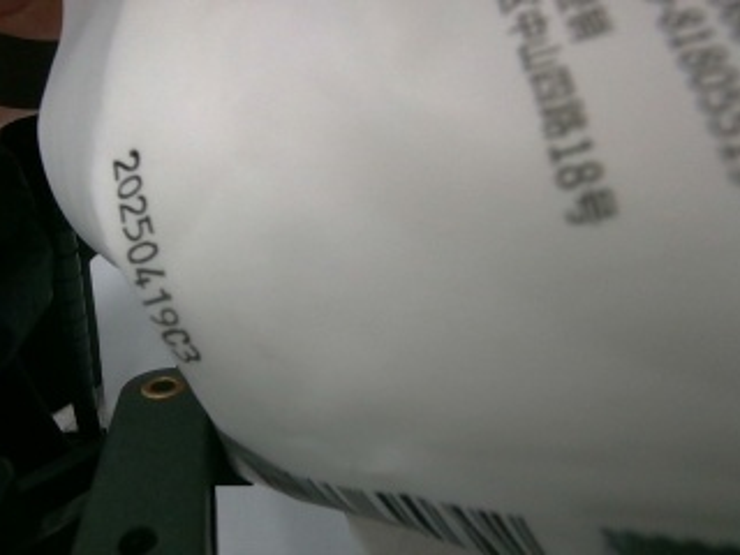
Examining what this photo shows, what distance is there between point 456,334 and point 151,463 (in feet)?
0.156

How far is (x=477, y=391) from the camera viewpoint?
0.054m

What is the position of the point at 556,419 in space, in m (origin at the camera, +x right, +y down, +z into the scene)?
(0.019, 0.014, 0.053)

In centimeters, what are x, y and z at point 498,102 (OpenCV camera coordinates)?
(1.2, -1.6, 4.8)

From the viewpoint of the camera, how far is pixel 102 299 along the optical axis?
13.04 inches

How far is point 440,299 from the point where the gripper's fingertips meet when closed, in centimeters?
6.1

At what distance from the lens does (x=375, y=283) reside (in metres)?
0.055

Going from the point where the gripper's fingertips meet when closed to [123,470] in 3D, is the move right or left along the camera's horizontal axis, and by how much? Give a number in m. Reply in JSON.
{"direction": "left", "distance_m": 0.032}

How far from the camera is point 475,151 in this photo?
4.9cm

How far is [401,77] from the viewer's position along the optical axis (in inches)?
1.98

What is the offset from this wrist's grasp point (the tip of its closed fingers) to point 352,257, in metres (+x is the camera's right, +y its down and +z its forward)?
(0.000, -0.009, -0.058)

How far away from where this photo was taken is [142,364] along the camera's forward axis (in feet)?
0.872

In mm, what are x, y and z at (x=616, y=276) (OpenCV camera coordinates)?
(22, 0, 47)

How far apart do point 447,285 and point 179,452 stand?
0.048m

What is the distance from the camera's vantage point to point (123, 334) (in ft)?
0.961

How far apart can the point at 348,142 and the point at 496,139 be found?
15 millimetres

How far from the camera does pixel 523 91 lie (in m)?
0.048

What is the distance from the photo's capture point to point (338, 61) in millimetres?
52
